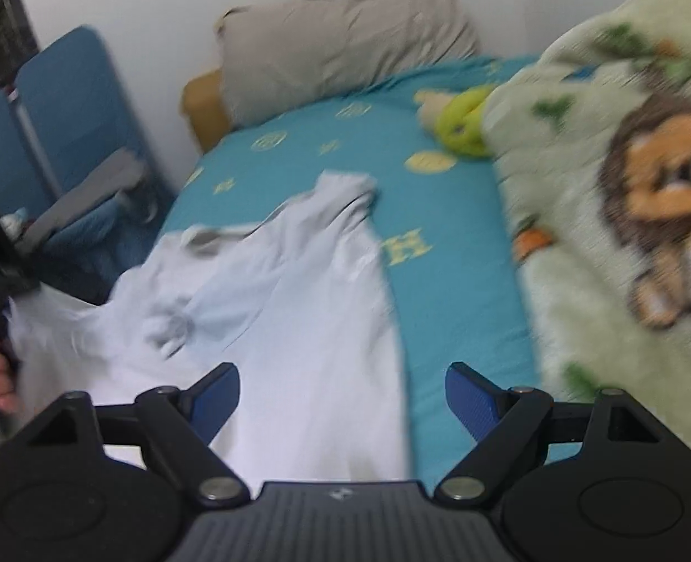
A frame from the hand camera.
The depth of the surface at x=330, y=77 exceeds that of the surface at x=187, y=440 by 87.0 centimetres.
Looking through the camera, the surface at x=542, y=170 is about 35.2 centimetres away.
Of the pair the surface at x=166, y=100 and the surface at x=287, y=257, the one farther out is the surface at x=166, y=100.
